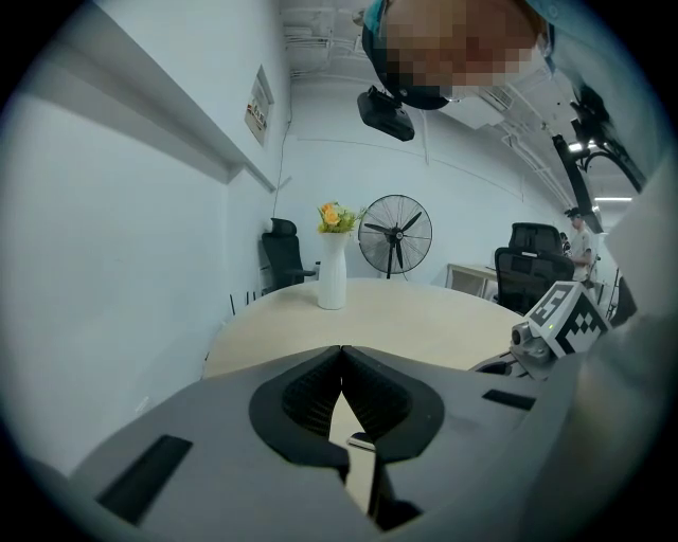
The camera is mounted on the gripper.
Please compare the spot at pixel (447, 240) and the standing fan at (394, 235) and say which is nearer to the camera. the standing fan at (394, 235)
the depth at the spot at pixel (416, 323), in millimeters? 429 mm
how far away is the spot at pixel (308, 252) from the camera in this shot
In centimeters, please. 186.9 cm
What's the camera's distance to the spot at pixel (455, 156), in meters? 1.834 m
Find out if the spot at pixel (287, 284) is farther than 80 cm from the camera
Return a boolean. true
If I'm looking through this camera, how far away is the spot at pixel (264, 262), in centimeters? 153.1 cm
